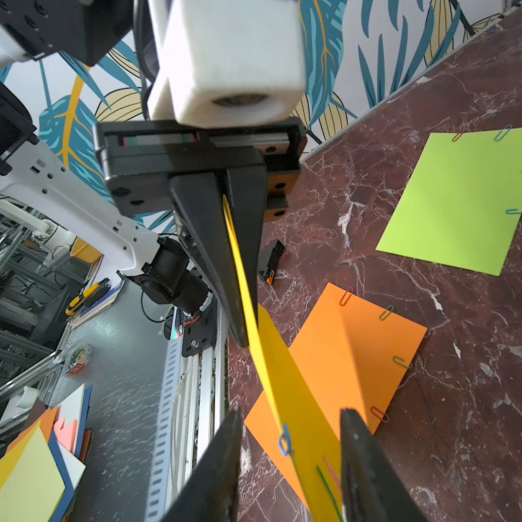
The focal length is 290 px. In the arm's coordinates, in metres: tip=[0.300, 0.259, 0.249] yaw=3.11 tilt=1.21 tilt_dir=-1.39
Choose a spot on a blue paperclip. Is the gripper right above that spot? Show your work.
Blue paperclip: pixel (289, 452)
Going straight down, the gripper lands at: (421, 485)
Gap right in the picture ≈ -0.006 m
Gap up in the picture ≈ -0.005 m (measured parallel to the ground, though from here the point appears above the landing spot)
Picture right, in the arm's axes = (cos(yaw), sin(yaw)) = (cos(3.11), sin(3.11)) = (-1.000, 0.032)
Picture up, in the arm's axes = (-sin(yaw), cos(yaw)) = (-0.032, -1.000)
Move = gap right × picture right + gap up × picture up = -0.006 × (-1.000, 0.032) + (-0.005) × (-0.032, -1.000) = (0.006, 0.005) m
New position = tip + move = (0.300, 0.259) + (0.006, 0.005) = (0.306, 0.264) m
Distance to move = √(0.006² + 0.005²) = 0.008 m
Lined up (within 0.02 m)? 0.008 < 0.02, so yes
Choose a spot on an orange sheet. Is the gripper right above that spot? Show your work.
Orange sheet: pixel (346, 345)
Going straight down, the gripper lands at: (421, 485)
Gap right in the picture ≈ -0.053 m
Gap up in the picture ≈ 0.133 m
Picture right, in the arm's axes = (cos(yaw), sin(yaw)) = (cos(3.11), sin(3.11)) = (-1.000, 0.032)
Picture up, in the arm's axes = (-sin(yaw), cos(yaw)) = (-0.032, -1.000)
Move = gap right × picture right + gap up × picture up = -0.053 × (-1.000, 0.032) + 0.133 × (-0.032, -1.000) = (0.049, -0.135) m
New position = tip + move = (0.300, 0.259) + (0.049, -0.135) = (0.349, 0.124) m
Distance to move = √(0.049² + (-0.135)²) = 0.144 m
Lined up (within 0.02 m)? 0.144 ≥ 0.02, so no
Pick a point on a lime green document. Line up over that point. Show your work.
Lime green document: pixel (451, 225)
Going straight down, the gripper lands at: (421, 485)
Gap right in the picture ≈ 0.102 m
Gap up in the picture ≈ 0.247 m
Picture right, in the arm's axes = (cos(yaw), sin(yaw)) = (cos(3.11), sin(3.11)) = (-1.000, 0.032)
Picture up, in the arm's axes = (-sin(yaw), cos(yaw)) = (-0.032, -1.000)
Move = gap right × picture right + gap up × picture up = 0.102 × (-1.000, 0.032) + 0.247 × (-0.032, -1.000) = (-0.110, -0.244) m
New position = tip + move = (0.300, 0.259) + (-0.110, -0.244) = (0.190, 0.015) m
Distance to move = √((-0.110)² + (-0.244)²) = 0.268 m
Already lined up (within 0.02 m)? 0.268 ≥ 0.02, so no
